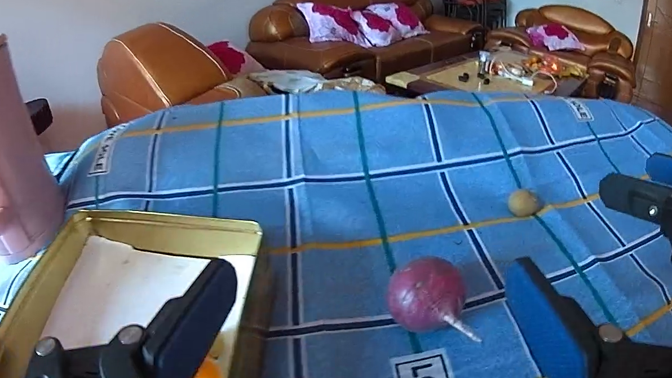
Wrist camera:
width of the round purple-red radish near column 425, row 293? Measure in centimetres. 5.0 cm
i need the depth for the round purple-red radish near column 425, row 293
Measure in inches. 7.7 in
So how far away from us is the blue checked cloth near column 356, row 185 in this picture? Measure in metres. 0.338 m
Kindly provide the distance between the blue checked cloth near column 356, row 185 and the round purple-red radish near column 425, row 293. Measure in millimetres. 160 mm
